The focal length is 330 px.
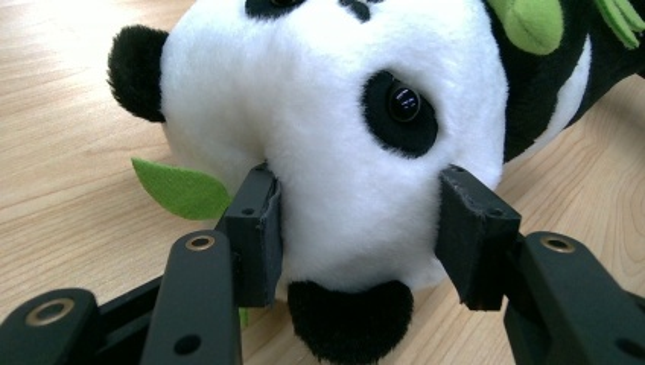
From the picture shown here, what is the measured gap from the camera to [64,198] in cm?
13.8

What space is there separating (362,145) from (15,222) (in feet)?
0.45

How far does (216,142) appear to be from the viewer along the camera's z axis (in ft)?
0.39

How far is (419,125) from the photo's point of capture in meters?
0.10

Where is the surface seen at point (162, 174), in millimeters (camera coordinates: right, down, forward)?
(-60, -3, 122)

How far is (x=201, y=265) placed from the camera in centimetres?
6.2

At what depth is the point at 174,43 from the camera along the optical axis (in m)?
0.12

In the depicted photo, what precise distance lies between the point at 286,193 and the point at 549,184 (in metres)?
0.21

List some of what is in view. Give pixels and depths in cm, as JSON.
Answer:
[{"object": "panda", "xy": [343, 114], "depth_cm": 8.9}, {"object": "green felt leaf", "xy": [178, 187], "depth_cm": 12.7}]

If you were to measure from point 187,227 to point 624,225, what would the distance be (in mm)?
272

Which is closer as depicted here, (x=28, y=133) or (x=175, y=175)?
(x=175, y=175)

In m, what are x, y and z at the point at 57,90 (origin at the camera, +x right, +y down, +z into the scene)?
(-0.136, -0.047, 0.168)

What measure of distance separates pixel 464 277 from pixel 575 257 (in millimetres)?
22

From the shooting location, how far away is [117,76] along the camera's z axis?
122 millimetres

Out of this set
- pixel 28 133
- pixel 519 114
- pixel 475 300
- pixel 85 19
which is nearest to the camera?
pixel 475 300

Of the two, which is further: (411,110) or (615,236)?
(615,236)

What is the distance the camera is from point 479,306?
7.7 cm

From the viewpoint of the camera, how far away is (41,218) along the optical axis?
13.1 cm
